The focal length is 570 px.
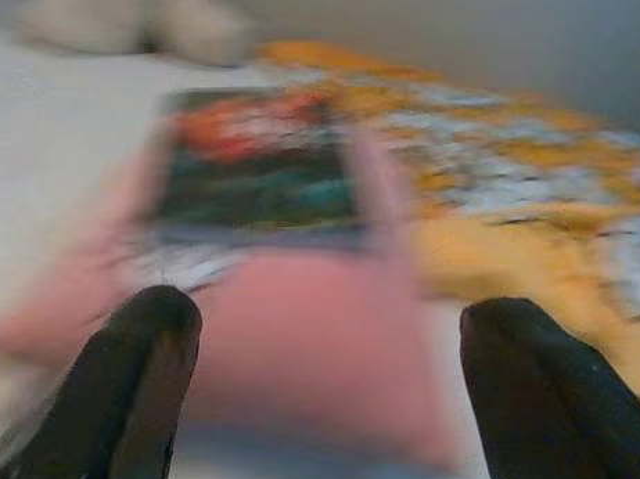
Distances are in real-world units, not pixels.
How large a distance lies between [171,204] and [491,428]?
11.49 inches

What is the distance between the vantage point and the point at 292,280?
1.062 ft

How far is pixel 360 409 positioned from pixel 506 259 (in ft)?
0.914

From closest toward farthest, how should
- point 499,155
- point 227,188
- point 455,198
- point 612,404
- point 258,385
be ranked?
point 612,404 → point 258,385 → point 227,188 → point 455,198 → point 499,155

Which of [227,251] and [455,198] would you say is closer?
[227,251]

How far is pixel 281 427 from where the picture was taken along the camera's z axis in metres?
0.302

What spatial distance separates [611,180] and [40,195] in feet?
2.759

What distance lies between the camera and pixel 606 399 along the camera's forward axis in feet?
0.227

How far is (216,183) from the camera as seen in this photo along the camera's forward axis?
14.72 inches

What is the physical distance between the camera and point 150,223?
0.337 meters

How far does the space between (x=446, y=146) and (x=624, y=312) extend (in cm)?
50.5

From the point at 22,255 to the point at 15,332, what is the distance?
0.631 ft

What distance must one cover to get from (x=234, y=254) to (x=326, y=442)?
0.117m

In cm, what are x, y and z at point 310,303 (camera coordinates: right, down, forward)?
(-0.5, 3.6, 31.8)

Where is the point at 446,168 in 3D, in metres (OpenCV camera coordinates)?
(0.180, -0.101, 0.835)

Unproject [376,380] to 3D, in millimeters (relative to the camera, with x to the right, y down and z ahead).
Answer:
(30, 77, 309)

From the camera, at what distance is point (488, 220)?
60.3 cm

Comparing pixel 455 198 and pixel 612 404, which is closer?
pixel 612 404

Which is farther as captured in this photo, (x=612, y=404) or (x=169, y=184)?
(x=169, y=184)

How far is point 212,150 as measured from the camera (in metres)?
0.411

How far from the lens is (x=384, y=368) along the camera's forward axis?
31.3 centimetres

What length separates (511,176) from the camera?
863 millimetres

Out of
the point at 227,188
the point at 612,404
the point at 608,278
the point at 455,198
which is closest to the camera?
the point at 612,404
